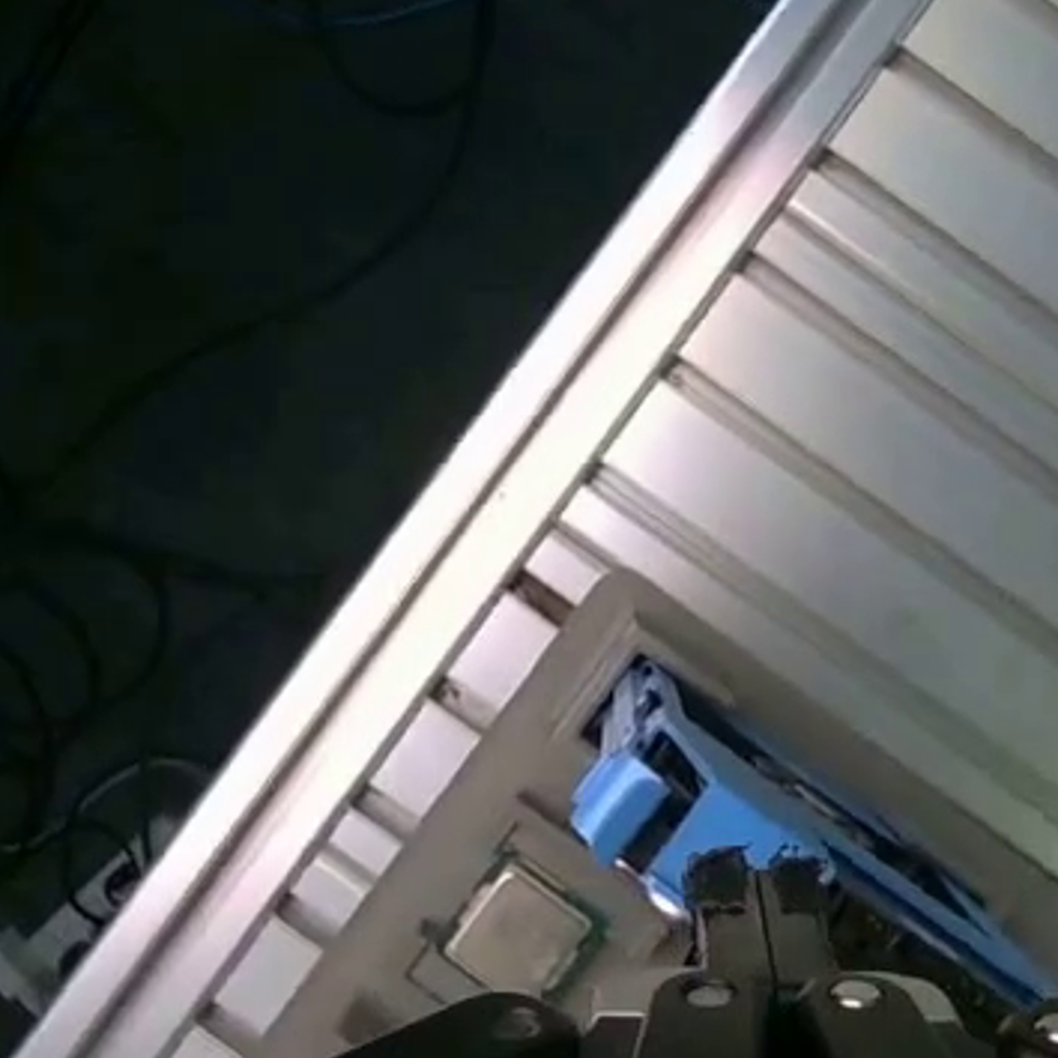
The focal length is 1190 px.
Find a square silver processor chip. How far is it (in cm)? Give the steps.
Position in the image: (518, 939)
Edge pixels: (469, 900), (567, 974)
Span in the image = sqrt((567 - 469)**2 + (974 - 900)**2) = 123 px
Physical span ~ 3.5 cm
Distance from the camera = focal length * physical span / span in the image = 1190 * 3.5 / 123 = 33.9 cm
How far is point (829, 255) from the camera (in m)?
0.361
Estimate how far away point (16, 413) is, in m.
1.137
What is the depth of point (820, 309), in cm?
36.1
